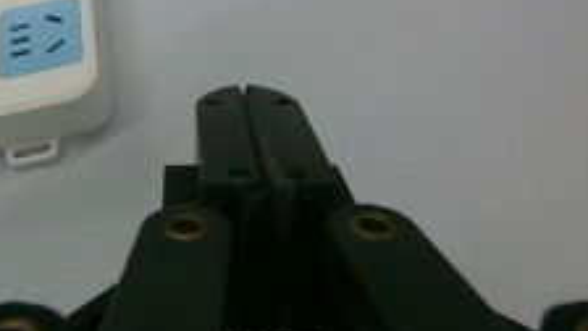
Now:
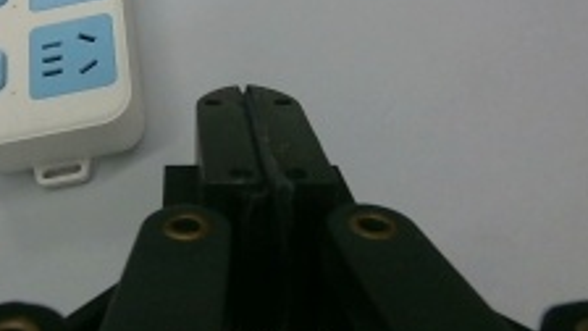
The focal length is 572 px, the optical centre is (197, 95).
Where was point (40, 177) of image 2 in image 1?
[11, 157]
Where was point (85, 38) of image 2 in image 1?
[52, 19]
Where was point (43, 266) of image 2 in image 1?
[13, 244]
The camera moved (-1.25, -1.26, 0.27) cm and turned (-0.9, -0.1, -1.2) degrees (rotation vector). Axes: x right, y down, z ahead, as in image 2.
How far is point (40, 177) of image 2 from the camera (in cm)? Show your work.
In image 1: (11, 157)
Lens distortion: small
Without the rotation = (11, 157) rotated by (0.9, 0.1, 1.2) degrees = (11, 144)
Shift in y = 144 - 177 = -33 px
Pixels from centre = 144 - 95 = 49 px
Depth = (focal length * move down - pixels from centre * move ahead) / shift = (572 * (-1.26) - 49 * 0.27) / (-33) = (-720.72 - 13.23) / (-33) = -733.95 / (-33) = 22.2 cm
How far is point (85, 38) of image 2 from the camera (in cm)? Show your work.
In image 1: (52, 19)
Lens distortion: small
Without the rotation = (52, 19) rotated by (0.9, 0.1, 1.2) degrees = (54, 7)
Shift in x = 54 - 85 = -31 px
Pixels from centre = 54 - 197 = -143 px
Depth = (focal length * move right - pixels from centre * move ahead) / shift = (572 * (-1.25) - (-143) * 0.27) / (-31) = (-715 - (-38.61)) / (-31) = -676.39 / (-31) = 21.8 cm
